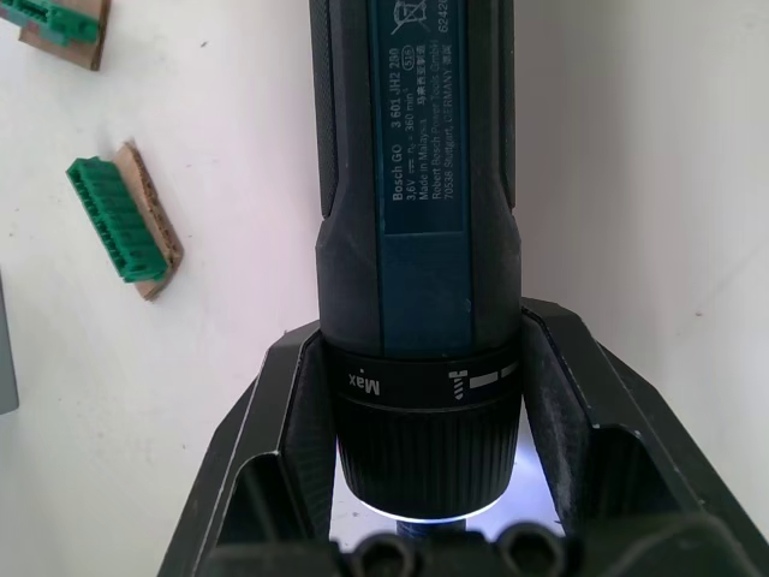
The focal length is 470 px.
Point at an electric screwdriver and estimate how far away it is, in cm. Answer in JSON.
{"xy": [417, 249], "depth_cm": 7.4}
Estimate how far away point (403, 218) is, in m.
0.073
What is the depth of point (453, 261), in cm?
7.4
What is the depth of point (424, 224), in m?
0.073
